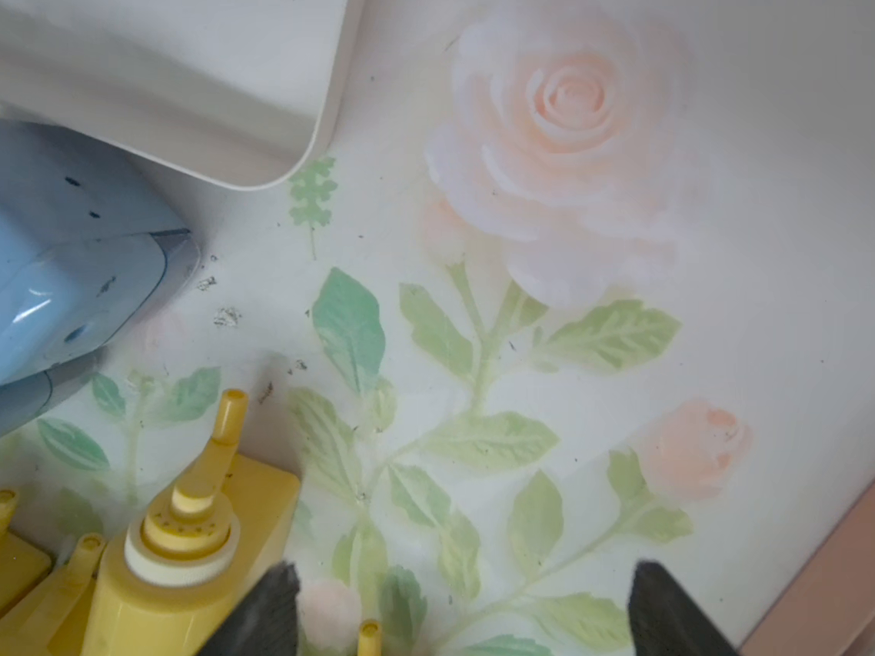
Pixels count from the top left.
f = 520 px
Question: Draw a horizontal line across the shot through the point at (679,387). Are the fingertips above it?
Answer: No.

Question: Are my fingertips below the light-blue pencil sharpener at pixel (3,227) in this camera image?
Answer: Yes.

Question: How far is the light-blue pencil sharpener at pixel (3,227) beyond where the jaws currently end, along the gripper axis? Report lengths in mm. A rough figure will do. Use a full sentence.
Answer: Along where the gripper points, the separation between its tips and the light-blue pencil sharpener at pixel (3,227) is 84 millimeters.

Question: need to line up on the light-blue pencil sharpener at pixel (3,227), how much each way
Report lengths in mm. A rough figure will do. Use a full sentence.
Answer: Centering the claw on the light-blue pencil sharpener at pixel (3,227) means moving it 141 millimeters to the left and 34 millimeters up.

